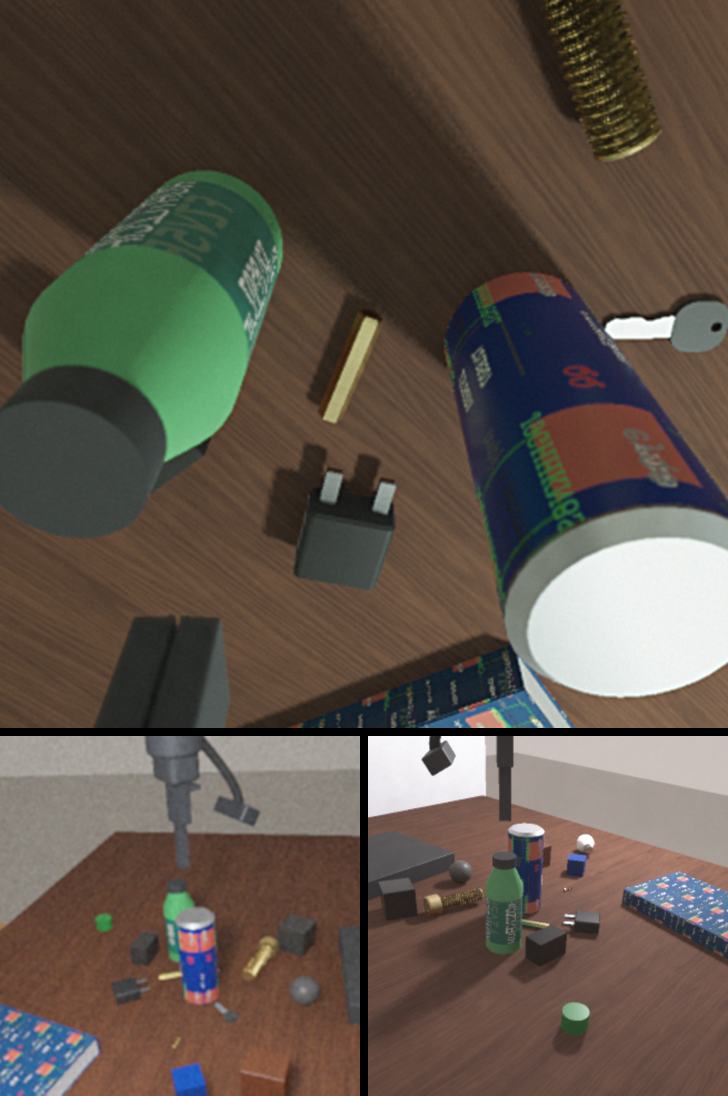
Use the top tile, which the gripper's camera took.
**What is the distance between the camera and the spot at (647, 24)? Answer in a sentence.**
The image puts the spot at (647, 24) at a depth of 20.4 centimetres.

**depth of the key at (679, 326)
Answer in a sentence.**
The scene depth at the key at (679, 326) is 24.4 centimetres.

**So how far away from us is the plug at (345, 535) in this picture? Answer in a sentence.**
From where the picture was taken, the plug at (345, 535) is about 26.9 centimetres away.

